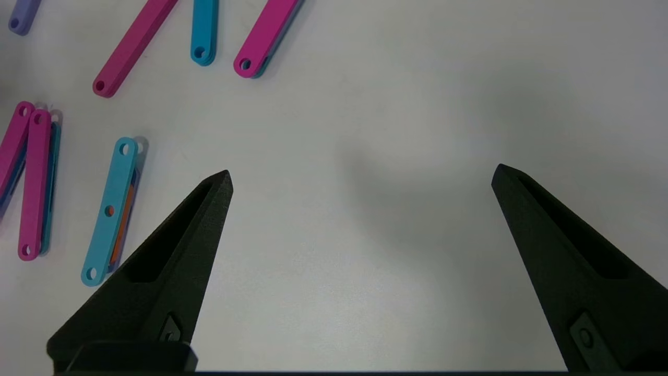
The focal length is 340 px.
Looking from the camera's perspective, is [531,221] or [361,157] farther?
[361,157]

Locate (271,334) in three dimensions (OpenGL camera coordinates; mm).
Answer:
(-45, -98, -235)

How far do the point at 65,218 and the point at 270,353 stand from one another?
214 millimetres

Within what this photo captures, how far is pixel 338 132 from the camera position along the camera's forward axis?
241 mm

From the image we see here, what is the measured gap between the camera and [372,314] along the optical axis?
0.221m

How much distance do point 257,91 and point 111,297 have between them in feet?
0.692

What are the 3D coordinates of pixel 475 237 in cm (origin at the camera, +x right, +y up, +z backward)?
(8.7, -2.8, -21.2)

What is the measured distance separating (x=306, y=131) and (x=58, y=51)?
25.9 centimetres

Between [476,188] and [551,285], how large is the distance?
0.440 ft

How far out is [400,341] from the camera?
0.215m

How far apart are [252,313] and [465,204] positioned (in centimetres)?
16.3

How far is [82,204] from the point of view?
0.286 m

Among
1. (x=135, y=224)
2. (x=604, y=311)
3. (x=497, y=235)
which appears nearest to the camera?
(x=604, y=311)

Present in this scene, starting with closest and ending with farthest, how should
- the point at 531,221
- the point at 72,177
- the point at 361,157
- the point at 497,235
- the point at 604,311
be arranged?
the point at 604,311 < the point at 531,221 < the point at 497,235 < the point at 361,157 < the point at 72,177

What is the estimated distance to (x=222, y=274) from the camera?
0.816 feet

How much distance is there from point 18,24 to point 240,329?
13.88 inches

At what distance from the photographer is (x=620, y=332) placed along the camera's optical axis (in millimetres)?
66

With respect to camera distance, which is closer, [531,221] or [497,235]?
[531,221]

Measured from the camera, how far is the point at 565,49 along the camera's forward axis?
213mm

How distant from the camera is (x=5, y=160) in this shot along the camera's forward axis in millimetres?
296

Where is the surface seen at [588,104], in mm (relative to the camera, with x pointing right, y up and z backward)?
(154, 54, -206)

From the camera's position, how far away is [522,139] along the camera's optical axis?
0.213 meters
